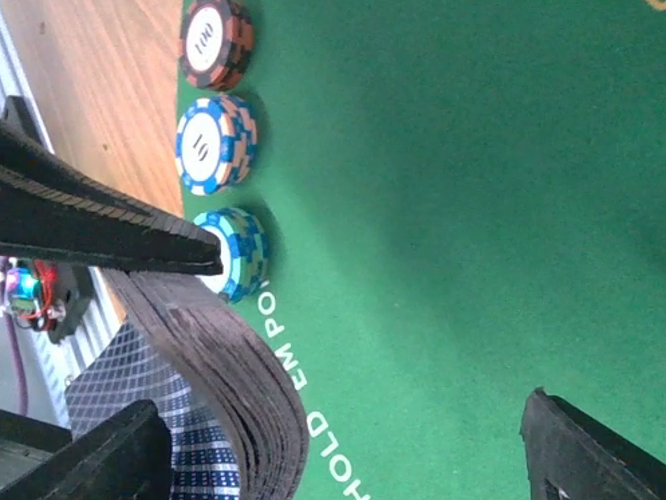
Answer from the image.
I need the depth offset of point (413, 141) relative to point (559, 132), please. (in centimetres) ~3.2 cm.
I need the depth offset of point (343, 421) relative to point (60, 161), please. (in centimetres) ~8.0 cm.
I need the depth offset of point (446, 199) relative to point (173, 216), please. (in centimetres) ~5.0 cm.
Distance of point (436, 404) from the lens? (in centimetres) ~16.6 cm.
